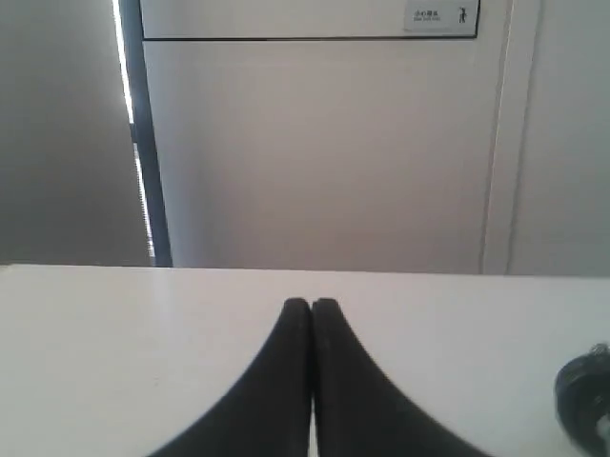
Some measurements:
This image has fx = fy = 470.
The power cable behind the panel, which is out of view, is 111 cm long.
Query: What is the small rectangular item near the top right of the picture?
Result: It appears to be a pale label with printed characters on it.
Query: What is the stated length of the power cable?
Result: 111 cm
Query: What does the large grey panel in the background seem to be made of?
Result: It seems to be made of smooth metal.
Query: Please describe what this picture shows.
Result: The picture shows a mostly bare white surface in front of a large grey panelled backdrop, with a dark, pointed gripper at the bottom centre and a dark, rounded object partly visible at the right edge.
Query: Depth to the point near (583, 392), please. In inches, please.
Result: 15.3
